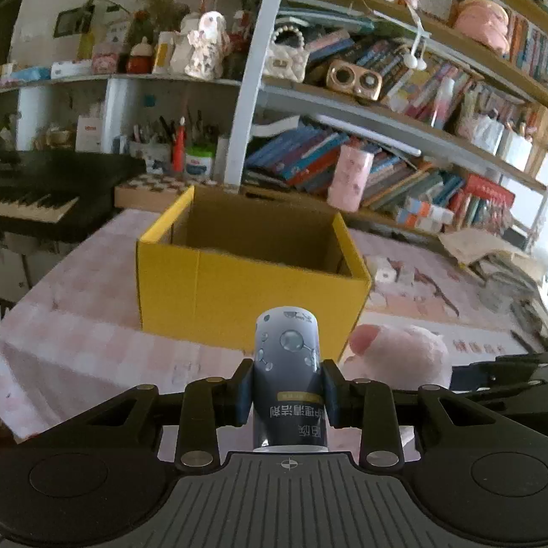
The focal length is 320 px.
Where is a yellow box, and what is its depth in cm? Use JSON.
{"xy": [220, 260], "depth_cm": 29.3}
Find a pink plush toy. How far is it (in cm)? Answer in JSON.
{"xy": [410, 357], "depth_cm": 17.7}
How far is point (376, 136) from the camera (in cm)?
75.1
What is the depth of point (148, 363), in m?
0.306
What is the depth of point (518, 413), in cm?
9.6
